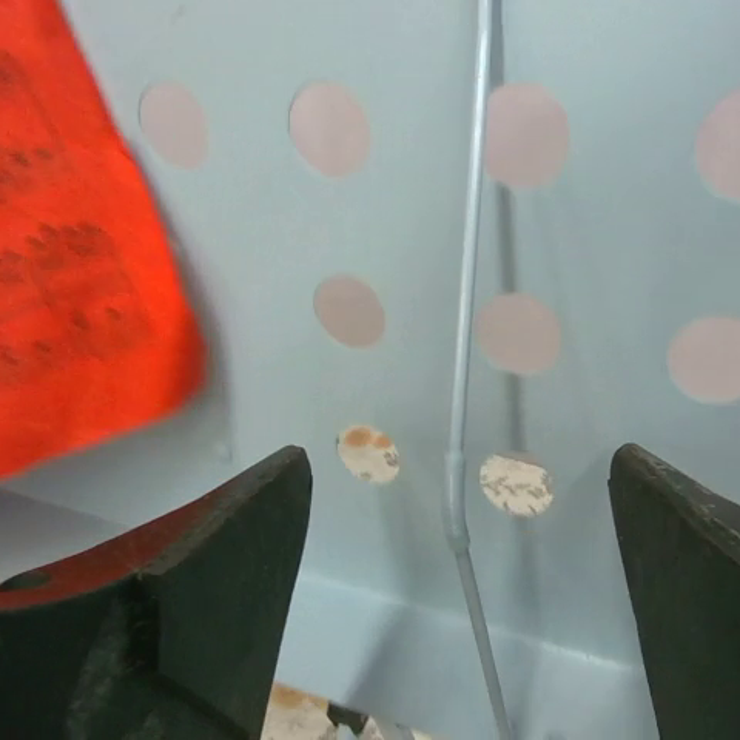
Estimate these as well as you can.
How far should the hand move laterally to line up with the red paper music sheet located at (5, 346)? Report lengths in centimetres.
12.2 left
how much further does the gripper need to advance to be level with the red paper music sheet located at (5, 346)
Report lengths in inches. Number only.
1.5
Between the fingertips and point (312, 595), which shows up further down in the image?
point (312, 595)
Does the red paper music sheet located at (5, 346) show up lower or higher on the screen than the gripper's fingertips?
higher
